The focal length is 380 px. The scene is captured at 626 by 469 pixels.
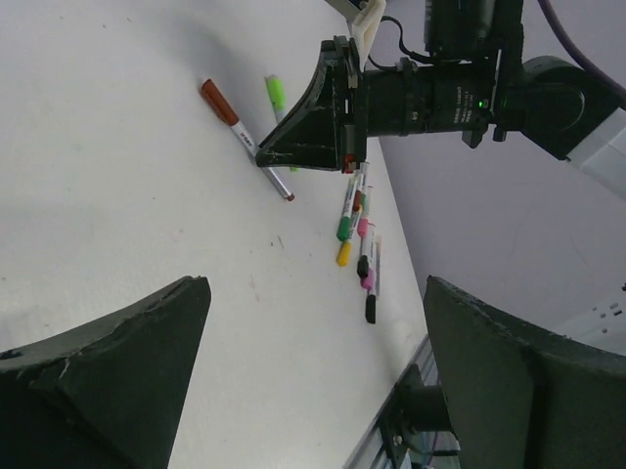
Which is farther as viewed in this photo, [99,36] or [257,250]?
[257,250]

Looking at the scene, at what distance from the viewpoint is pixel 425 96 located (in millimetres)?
311

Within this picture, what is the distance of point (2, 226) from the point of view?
17.3cm

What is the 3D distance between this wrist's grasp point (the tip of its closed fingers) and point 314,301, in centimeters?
26.3

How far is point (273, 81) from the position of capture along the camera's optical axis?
1.409 ft

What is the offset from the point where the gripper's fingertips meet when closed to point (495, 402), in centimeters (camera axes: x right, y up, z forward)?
(4.2, -2.0, -6.1)

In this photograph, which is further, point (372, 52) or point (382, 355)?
point (372, 52)

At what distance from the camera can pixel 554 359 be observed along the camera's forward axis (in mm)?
70

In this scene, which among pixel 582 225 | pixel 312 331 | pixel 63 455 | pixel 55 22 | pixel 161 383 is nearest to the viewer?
pixel 63 455

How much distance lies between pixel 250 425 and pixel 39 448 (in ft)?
0.784

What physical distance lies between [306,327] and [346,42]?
263 mm

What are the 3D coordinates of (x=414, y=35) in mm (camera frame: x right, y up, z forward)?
(215, 433, 812)

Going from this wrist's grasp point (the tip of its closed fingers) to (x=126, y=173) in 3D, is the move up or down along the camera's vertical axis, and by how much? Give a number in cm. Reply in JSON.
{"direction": "up", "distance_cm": 5.9}

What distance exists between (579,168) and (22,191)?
1.269 ft

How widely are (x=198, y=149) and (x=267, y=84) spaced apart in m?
0.172

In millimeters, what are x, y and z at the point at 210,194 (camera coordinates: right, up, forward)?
(-82, 35, 305)

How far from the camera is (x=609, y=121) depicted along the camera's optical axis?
0.290 m

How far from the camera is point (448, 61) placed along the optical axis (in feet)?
1.011

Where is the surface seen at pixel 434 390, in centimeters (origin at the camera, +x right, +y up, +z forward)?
(17.1, -21.5, 53.8)

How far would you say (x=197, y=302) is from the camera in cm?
13.7

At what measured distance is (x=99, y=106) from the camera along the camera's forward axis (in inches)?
9.21

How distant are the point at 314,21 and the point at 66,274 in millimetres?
603

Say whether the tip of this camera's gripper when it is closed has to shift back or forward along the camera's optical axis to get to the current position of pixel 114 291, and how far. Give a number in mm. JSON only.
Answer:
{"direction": "forward", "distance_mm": 64}

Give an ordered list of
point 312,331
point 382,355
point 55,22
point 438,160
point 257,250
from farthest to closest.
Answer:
point 438,160 > point 382,355 > point 312,331 > point 257,250 > point 55,22

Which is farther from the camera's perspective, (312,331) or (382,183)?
(382,183)

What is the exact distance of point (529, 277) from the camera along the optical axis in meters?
0.749

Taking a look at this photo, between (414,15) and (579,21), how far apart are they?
305 millimetres
